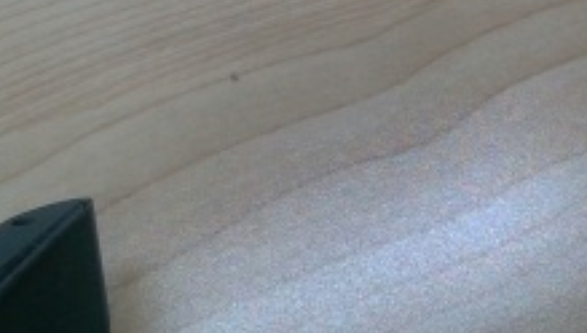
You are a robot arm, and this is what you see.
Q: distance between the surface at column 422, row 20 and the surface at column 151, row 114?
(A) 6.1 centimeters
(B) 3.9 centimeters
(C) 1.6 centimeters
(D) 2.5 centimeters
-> (A)
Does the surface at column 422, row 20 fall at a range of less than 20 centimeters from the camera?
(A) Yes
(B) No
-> (A)
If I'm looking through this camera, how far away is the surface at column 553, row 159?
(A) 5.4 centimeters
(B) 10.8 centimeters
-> (B)
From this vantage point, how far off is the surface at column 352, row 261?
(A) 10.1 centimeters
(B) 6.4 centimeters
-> (A)
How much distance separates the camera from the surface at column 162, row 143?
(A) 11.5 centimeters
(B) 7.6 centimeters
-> (A)
